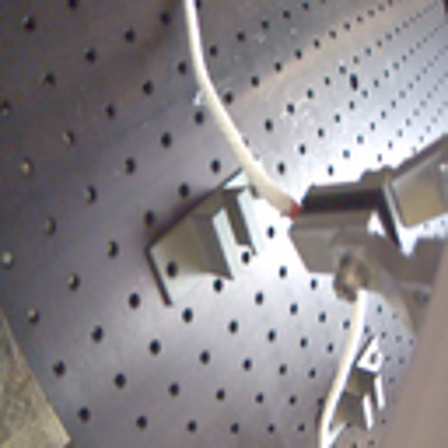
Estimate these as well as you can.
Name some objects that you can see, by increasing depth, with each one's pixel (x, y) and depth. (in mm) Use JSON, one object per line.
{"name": "gray metal bracket", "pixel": [222, 236], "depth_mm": 198}
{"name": "gray metal bracket", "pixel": [365, 390], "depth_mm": 310}

